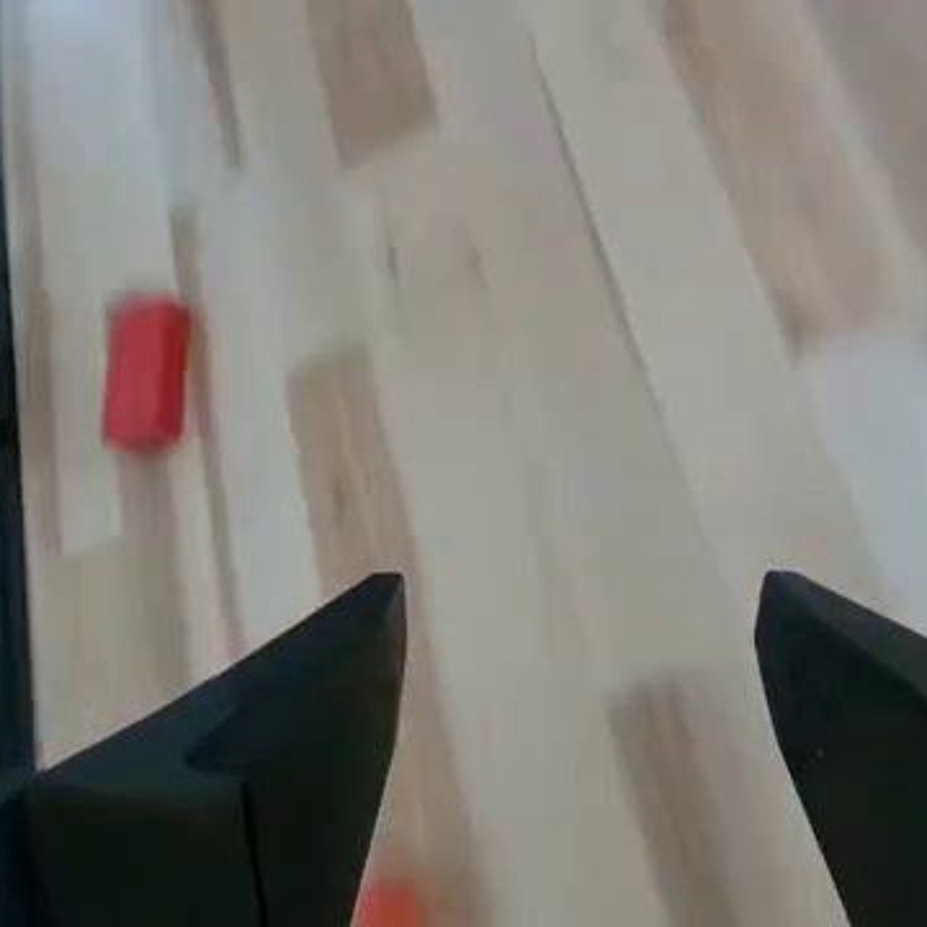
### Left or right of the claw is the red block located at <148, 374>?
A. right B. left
B

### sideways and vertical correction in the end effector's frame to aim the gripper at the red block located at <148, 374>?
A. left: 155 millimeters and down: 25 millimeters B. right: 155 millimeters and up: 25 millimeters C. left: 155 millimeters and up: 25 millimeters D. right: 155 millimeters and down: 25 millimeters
A

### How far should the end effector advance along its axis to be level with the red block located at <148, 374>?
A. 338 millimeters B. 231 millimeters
B

